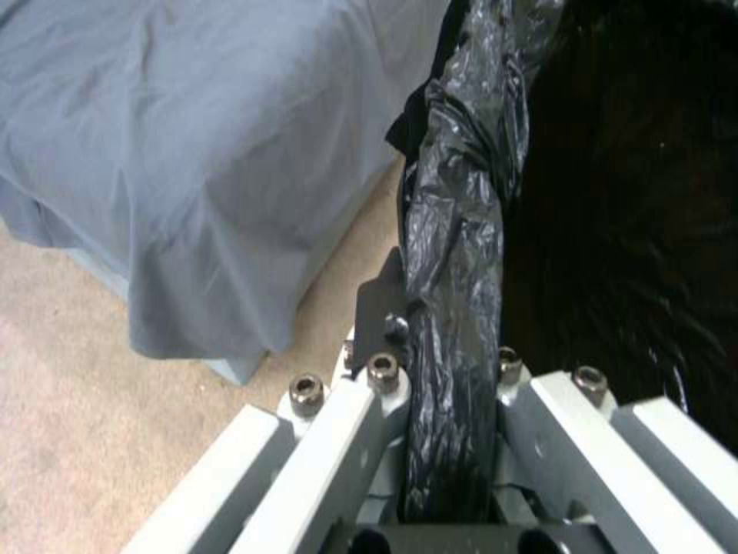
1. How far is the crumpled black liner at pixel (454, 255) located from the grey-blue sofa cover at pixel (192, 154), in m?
0.300
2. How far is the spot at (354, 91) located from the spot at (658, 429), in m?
0.454
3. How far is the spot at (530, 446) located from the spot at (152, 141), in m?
0.357
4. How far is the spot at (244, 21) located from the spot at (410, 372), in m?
0.461
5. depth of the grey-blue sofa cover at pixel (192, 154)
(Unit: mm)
329
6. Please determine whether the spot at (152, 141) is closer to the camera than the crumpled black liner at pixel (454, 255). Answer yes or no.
no
